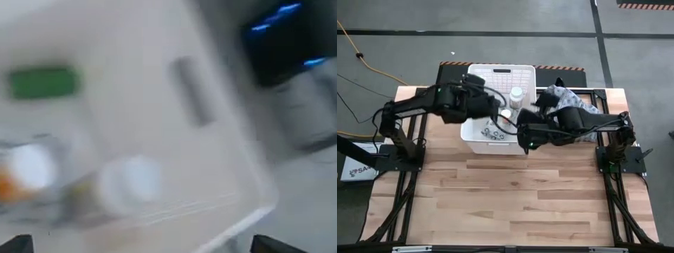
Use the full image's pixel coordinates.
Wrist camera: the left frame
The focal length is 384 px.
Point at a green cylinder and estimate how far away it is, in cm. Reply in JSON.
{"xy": [43, 82], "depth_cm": 50.9}
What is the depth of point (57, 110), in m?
0.534
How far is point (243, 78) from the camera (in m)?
2.646
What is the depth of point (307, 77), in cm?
288.1
